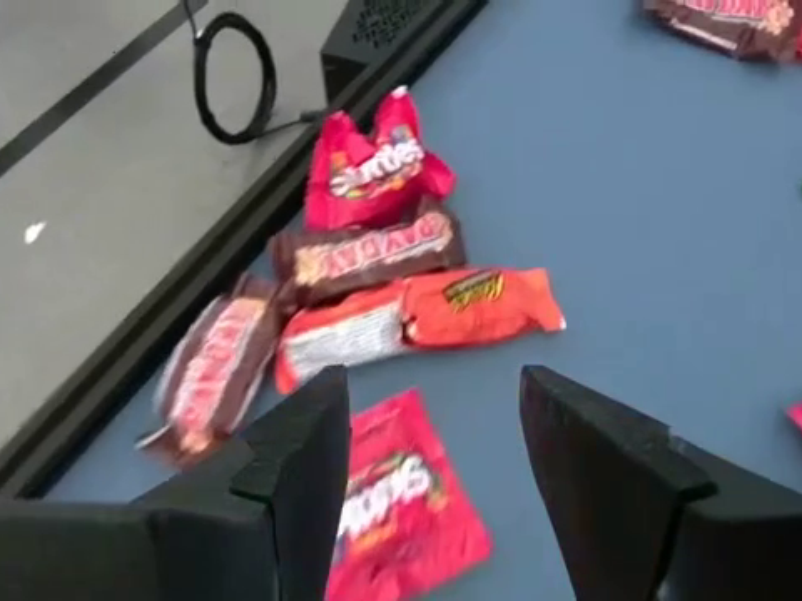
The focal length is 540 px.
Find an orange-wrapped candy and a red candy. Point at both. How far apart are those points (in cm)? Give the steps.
Orange-wrapped candy: pixel (470, 308), depth ~ 24.2 cm
Red candy: pixel (370, 176), depth ~ 26.2 cm
Offset in the image plane ~ 7.8 cm
Depth offset = 26.2 - 24.2 = 2.0 cm
Total distance = sqrt(offset in the image plane**2 + depth offset**2) = sqrt(7.8**2 + 2.0**2) = 8.1 cm
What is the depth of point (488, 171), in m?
0.295
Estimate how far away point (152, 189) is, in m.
1.271
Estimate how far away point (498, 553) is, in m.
0.218
